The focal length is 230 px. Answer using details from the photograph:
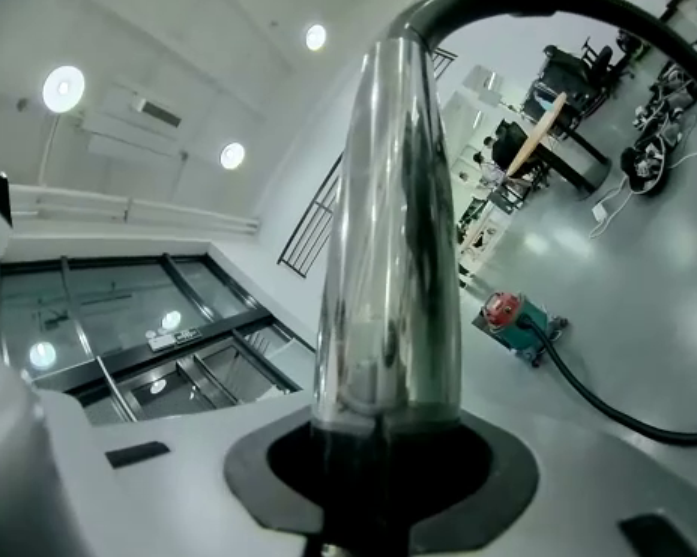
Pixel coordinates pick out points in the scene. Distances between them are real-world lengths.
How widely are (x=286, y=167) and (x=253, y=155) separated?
0.834 meters

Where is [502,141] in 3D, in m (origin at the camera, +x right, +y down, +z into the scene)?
(2.171, -2.016, 2.533)

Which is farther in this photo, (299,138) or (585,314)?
(299,138)

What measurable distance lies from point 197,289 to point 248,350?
64.12 inches

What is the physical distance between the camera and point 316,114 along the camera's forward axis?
487.8 centimetres

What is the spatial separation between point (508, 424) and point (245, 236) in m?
6.006

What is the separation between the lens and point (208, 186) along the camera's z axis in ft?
14.769

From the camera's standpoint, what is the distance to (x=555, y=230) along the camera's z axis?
182.4 cm

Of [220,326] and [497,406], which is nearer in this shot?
[497,406]

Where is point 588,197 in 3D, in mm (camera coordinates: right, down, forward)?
(2260, -794, 1396)

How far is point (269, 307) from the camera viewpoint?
4053 mm

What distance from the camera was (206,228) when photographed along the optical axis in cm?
439.6

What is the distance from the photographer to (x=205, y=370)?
2362 millimetres

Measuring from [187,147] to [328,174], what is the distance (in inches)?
119.06

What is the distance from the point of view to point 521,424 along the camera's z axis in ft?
3.044

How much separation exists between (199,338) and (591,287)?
3.829 metres

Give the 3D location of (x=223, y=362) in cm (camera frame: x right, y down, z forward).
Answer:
(-158.0, 103.5, 264.3)

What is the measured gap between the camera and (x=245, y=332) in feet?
11.228

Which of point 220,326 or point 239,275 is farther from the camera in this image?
point 239,275

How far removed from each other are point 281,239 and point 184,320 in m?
2.958

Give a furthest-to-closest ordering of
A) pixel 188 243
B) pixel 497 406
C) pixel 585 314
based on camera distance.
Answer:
pixel 188 243 > pixel 497 406 > pixel 585 314

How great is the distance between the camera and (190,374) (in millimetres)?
2210

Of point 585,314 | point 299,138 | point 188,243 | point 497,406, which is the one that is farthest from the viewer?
point 299,138
